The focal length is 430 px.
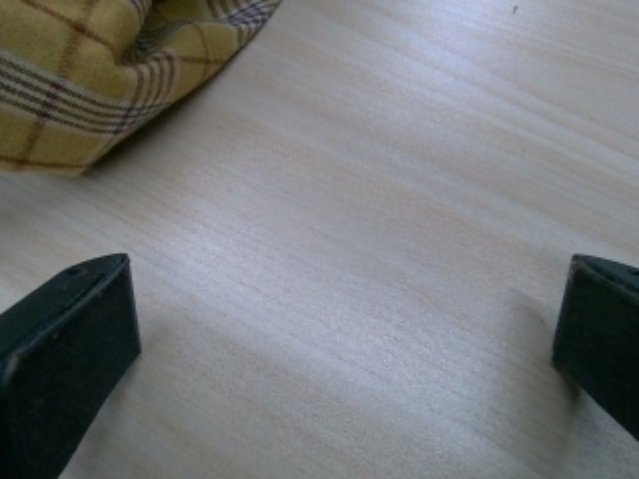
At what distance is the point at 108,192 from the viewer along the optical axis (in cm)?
11.3

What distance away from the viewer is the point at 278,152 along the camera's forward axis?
0.395ft

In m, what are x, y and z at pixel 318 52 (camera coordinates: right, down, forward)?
(0.000, -0.059, 0.138)

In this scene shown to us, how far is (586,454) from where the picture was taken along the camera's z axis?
0.298ft

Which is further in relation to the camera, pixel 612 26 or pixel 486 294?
pixel 612 26

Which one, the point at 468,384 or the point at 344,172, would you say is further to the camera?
the point at 344,172

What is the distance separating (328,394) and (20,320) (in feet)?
0.197

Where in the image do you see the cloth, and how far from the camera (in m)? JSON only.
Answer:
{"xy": [32, 82], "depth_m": 0.081}

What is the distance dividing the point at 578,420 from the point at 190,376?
84mm

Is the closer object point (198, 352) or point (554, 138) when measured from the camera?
point (198, 352)

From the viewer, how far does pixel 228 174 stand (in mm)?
117

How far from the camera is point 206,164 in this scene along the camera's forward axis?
11.8cm

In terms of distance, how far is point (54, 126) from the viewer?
88mm

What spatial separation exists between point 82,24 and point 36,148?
0.089ft

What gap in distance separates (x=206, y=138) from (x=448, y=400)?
9.1cm

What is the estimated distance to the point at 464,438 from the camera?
0.091 meters

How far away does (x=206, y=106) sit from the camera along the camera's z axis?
127 mm

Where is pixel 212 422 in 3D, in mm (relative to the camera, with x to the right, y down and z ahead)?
(-23, 39, 90)
